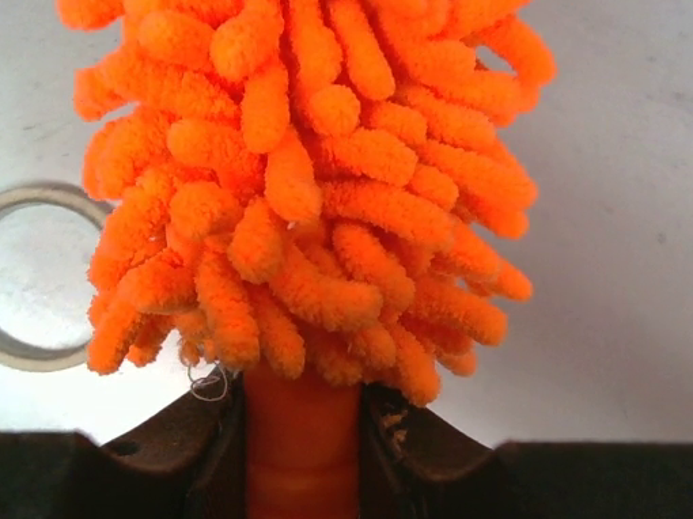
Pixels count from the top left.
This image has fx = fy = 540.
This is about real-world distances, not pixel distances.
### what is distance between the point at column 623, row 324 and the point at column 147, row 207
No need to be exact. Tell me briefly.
~29 cm

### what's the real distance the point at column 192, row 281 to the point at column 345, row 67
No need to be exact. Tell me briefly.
roughly 5 cm

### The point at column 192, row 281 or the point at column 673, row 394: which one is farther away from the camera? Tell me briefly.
The point at column 673, row 394 lies farther out.

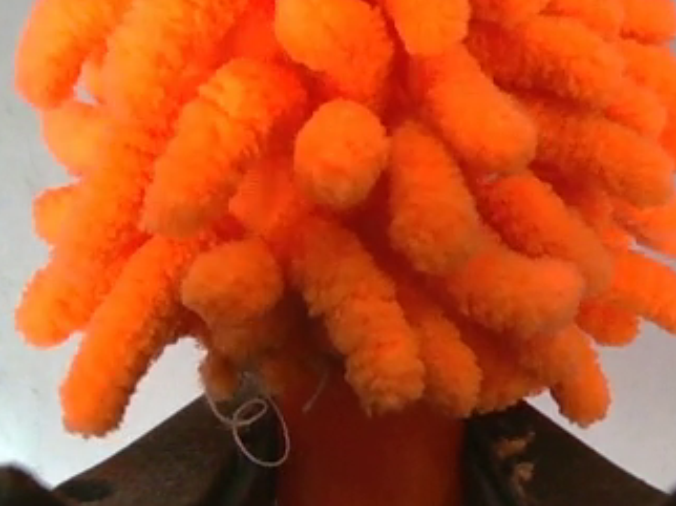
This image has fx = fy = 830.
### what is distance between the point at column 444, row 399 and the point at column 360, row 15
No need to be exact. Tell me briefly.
~4 cm

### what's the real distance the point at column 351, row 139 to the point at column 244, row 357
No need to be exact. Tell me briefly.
roughly 3 cm

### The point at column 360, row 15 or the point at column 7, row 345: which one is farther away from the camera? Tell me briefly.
The point at column 7, row 345 lies farther out.

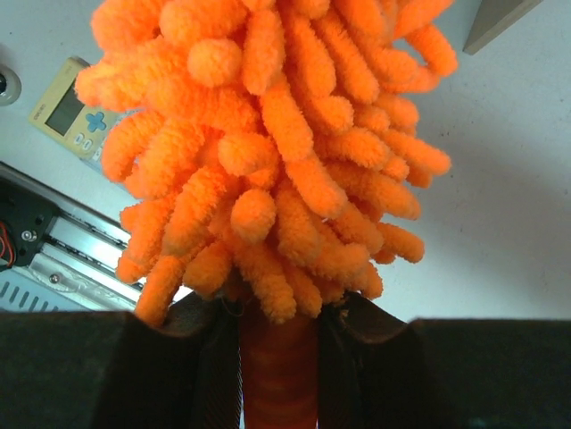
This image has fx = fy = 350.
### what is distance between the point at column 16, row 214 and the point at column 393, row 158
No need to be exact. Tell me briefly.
~39 cm

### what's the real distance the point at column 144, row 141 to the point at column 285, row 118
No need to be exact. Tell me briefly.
roughly 3 cm

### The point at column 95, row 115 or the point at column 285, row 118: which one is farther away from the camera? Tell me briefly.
The point at column 95, row 115 lies farther out.

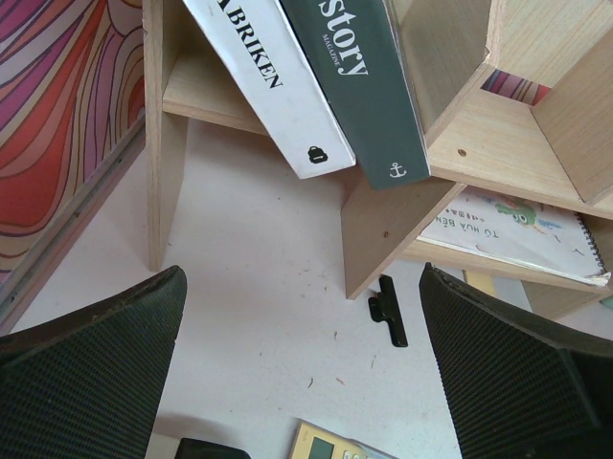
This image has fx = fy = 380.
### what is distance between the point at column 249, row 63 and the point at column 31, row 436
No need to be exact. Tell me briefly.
~16 cm

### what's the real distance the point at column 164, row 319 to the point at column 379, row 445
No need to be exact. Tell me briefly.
roughly 37 cm

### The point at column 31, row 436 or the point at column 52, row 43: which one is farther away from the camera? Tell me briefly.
The point at column 52, row 43 lies farther out.

